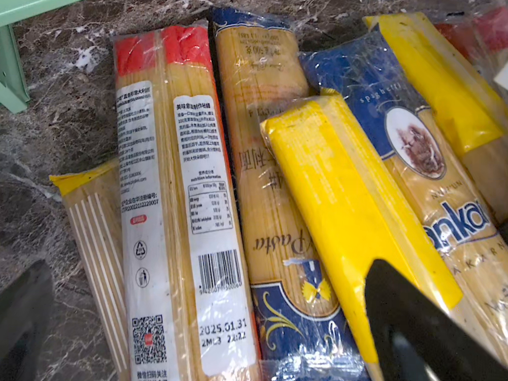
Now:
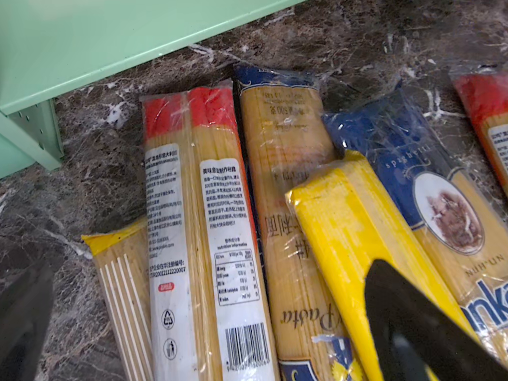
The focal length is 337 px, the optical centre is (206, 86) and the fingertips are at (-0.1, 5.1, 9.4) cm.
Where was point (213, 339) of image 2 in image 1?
[186, 265]
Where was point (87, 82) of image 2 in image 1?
[50, 7]
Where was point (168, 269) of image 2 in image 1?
[140, 202]
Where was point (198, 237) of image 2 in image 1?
[171, 170]
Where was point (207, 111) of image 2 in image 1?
[181, 49]
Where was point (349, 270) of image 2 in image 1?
[321, 192]
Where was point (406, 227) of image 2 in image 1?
[377, 157]
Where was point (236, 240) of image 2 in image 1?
[209, 172]
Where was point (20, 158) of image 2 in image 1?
out of view
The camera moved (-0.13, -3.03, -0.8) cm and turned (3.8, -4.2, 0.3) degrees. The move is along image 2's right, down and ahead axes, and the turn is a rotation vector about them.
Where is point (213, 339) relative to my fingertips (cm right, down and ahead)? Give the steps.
In image 1: (186, 265)
Lens distortion: small, but non-square pixels can throw off triangulation
Depth by eye ≈ 21.6 cm
Right of the camera ≈ 0.5 cm
Down from the camera ≈ 15.2 cm
Offset = (right, down, depth) - fingertips = (0.5, 15.2, 21.6) - (-0.1, 5.1, 9.4) = (0.6, 10.1, 12.2) cm
Is that point where the fingertips would close? no
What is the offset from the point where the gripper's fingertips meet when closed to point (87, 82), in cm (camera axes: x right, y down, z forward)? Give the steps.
In image 1: (50, 7)
Lens distortion: small, but non-square pixels can throw off triangulation
Depth by eye ≈ 23.6 cm
Right of the camera = (x - centre x) · depth / focal length = (87 - 206) · 23.6 / 337 = -8.3 cm
Down from the camera = (y - centre y) · depth / focal length = (82 - 86) · 23.6 / 337 = -0.3 cm
Offset = (right, down, depth) - fingertips = (-8.3, -0.3, 23.6) - (-0.1, 5.1, 9.4) = (-8.2, -5.4, 14.2) cm
Is that point where the fingertips would close? no
